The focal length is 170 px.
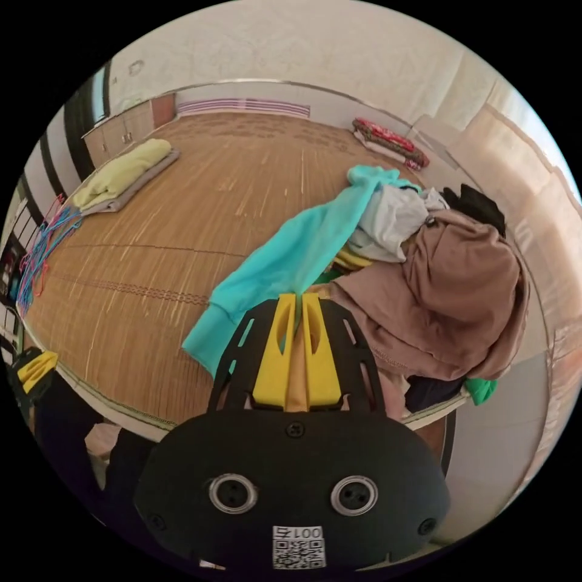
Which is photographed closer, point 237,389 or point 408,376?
point 237,389

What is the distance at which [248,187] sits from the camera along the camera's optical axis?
36.0cm

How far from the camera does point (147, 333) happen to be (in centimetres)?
18.1

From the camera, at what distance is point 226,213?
12.07 inches

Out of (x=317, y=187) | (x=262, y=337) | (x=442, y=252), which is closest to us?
(x=262, y=337)

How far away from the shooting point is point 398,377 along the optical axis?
191mm

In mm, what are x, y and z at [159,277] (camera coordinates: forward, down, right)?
(220, -28, -209)

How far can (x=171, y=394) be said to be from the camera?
0.515ft

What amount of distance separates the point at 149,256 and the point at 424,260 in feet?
1.387

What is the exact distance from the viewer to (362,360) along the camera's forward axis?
71 millimetres

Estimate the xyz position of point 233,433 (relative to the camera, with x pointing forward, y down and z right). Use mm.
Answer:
(42, 44, -19)

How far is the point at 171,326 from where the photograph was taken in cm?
19.4

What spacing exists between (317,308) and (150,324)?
9.15 inches

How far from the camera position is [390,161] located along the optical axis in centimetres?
77.9

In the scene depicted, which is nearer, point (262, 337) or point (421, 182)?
point (262, 337)

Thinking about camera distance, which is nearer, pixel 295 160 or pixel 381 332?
pixel 381 332

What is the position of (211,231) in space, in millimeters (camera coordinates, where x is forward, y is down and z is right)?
(278, -116, -148)

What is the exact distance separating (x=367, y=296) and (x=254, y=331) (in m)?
0.138

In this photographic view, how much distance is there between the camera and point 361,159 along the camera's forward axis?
0.650 m

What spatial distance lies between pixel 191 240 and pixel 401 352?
36.5 cm

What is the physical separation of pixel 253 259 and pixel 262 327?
0.174 meters

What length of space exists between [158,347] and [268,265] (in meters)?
0.193

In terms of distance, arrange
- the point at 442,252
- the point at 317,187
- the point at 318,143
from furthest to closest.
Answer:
1. the point at 318,143
2. the point at 317,187
3. the point at 442,252
